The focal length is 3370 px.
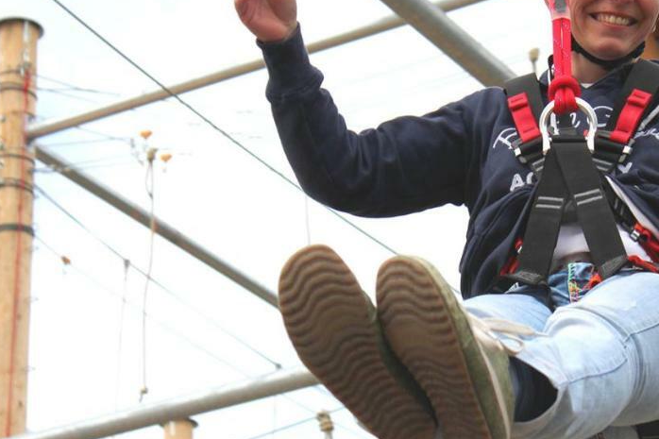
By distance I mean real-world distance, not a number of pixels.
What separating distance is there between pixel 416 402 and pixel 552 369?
23cm

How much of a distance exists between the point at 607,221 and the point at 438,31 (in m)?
6.63

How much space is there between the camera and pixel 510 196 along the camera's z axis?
6.12 meters

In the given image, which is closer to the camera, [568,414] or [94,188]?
[568,414]

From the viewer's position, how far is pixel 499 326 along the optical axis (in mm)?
5473

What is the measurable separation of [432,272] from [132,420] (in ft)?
39.5

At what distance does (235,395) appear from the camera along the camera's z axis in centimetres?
1684

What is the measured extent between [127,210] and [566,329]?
1452 cm

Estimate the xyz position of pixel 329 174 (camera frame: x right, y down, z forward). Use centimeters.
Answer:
(0, -9, 633)

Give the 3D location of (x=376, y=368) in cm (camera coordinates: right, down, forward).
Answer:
(7, 24, 533)

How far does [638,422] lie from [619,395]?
368 mm

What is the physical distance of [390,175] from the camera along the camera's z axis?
644 centimetres

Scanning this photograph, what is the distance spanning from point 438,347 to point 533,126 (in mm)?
1101

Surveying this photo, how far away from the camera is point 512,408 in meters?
5.31

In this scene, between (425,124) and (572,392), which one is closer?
(572,392)

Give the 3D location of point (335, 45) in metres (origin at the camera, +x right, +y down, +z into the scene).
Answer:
(0.03, -0.89, 17.22)

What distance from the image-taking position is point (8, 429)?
695 inches

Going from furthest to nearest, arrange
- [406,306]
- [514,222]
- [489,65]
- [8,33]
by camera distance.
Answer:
1. [8,33]
2. [489,65]
3. [514,222]
4. [406,306]

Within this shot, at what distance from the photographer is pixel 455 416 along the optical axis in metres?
5.30

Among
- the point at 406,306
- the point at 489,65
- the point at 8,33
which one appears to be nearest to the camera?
the point at 406,306

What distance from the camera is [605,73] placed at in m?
6.53

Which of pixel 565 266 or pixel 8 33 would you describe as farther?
pixel 8 33

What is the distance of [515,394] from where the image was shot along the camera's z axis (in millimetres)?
5382
